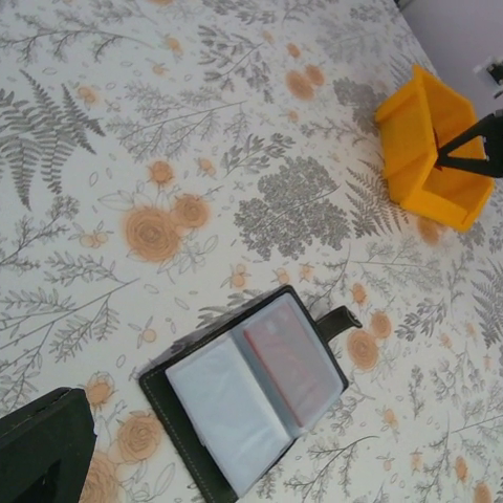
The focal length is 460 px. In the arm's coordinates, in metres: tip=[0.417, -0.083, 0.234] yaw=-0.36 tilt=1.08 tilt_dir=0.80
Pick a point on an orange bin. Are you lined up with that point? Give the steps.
Orange bin: at (419, 180)
Spot straight below the gripper: (70, 467)
Error right in the picture ~ 0.287 m
Error up in the picture ~ 0.295 m
Picture right, in the arm's axes = (cos(yaw), sin(yaw)) = (cos(-0.36), sin(-0.36)) = (0.936, -0.352)
Picture up, in the arm's axes = (-sin(yaw), cos(yaw)) = (0.352, 0.936)
Move = error right * picture right + error up * picture up = 0.287 * (0.936, -0.352) + 0.295 * (0.352, 0.936) = (0.372, 0.175) m
Target = tip + move = (0.417, -0.083) + (0.372, 0.175) = (0.789, 0.092) m
Distance to move = sqrt(0.372**2 + 0.175**2) = 0.411 m
Lined up (within 0.02 m)? 0.411 >= 0.02, so no
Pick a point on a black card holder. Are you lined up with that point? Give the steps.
Black card holder: at (339, 320)
Spot straight below the gripper: (70, 467)
Error right in the picture ~ 0.193 m
Error up in the picture ~ 0.125 m
Picture right, in the arm's axes = (cos(yaw), sin(yaw)) = (cos(-0.36), sin(-0.36)) = (0.936, -0.352)
Picture up, in the arm's axes = (-sin(yaw), cos(yaw)) = (0.352, 0.936)
Move = error right * picture right + error up * picture up = 0.193 * (0.936, -0.352) + 0.125 * (0.352, 0.936) = (0.225, 0.049) m
Target = tip + move = (0.417, -0.083) + (0.225, 0.049) = (0.642, -0.034) m
Distance to move = sqrt(0.225**2 + 0.049**2) = 0.230 m
Lined up (within 0.02 m)? 0.230 >= 0.02, so no
